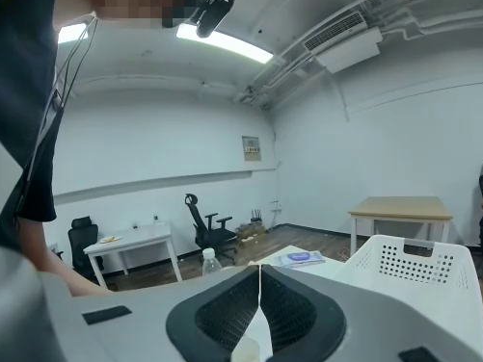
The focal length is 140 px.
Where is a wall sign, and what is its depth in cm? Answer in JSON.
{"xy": [251, 149], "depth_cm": 314.3}
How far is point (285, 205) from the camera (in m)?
3.49
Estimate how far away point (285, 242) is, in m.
2.63
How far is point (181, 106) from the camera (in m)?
2.30
